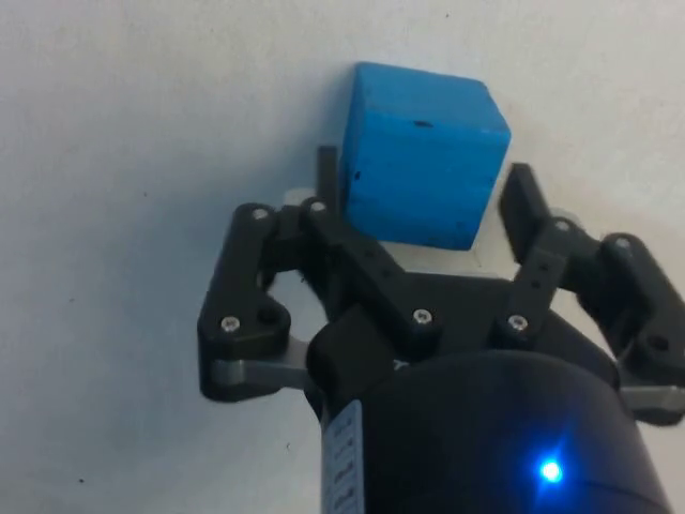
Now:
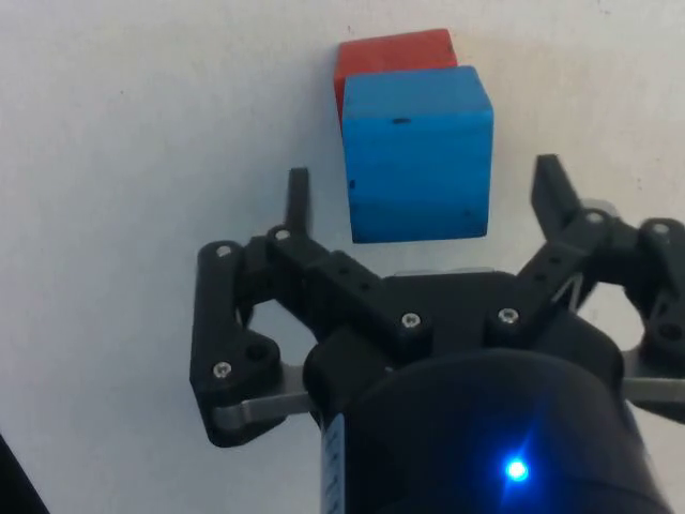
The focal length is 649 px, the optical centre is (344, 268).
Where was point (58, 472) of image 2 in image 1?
out of view
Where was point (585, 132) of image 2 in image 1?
out of view
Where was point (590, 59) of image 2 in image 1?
out of view
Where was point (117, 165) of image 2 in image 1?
out of view
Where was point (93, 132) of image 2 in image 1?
out of view
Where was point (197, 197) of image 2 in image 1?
out of view
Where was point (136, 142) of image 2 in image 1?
out of view
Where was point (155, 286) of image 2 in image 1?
out of view
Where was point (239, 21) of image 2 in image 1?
out of view
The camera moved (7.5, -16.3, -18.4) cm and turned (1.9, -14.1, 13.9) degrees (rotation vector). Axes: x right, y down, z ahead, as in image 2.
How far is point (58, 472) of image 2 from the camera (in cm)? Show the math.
Match in image 1: out of view, so can't triangulate
Depth by eye ≈ 49.5 cm
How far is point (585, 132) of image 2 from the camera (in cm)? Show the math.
Match in image 1: out of view, so can't triangulate
Depth by eye ≈ 31.9 cm
